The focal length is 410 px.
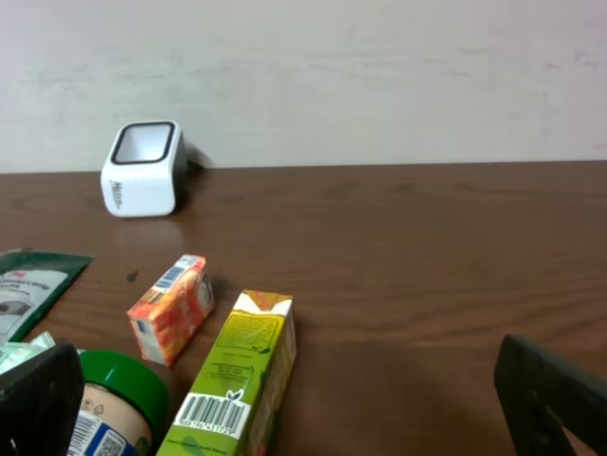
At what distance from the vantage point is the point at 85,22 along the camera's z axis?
520mm

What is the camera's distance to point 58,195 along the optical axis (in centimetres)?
56.4

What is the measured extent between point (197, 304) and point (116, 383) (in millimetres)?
111

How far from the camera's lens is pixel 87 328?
0.338 m

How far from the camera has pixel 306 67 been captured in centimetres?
53.8

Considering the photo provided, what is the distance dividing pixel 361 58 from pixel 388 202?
7.40 inches

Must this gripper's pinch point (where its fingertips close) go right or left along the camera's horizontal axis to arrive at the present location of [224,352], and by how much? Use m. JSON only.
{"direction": "left", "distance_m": 0.041}

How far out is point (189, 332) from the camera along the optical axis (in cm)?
31.5

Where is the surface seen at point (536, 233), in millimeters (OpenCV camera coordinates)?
(241, 6, 436)

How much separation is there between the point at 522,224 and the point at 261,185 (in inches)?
12.58

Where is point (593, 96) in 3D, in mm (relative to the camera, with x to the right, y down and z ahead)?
(371, -168, 540)

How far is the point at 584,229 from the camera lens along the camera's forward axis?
440mm

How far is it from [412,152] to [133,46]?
0.410 m

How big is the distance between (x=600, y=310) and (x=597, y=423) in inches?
13.03

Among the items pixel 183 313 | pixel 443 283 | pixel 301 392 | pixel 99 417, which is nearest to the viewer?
pixel 99 417

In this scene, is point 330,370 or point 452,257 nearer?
point 330,370

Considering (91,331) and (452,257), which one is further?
(452,257)

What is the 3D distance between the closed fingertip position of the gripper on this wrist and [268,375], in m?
0.150

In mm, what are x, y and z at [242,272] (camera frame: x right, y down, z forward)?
(-60, 44, 399)

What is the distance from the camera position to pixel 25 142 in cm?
61.6

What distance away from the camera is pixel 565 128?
1.849 feet

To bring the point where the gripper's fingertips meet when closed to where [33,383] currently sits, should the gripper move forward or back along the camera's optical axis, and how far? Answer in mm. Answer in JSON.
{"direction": "back", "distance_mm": 20}

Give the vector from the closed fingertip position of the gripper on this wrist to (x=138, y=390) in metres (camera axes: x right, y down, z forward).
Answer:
(-0.086, 0.056, 0.127)

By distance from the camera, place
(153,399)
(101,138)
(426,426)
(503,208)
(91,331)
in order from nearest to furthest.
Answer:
(153,399) → (426,426) → (91,331) → (503,208) → (101,138)

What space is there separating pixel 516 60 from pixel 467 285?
0.323 metres

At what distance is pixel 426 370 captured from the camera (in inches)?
11.58

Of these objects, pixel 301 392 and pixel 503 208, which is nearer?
pixel 301 392
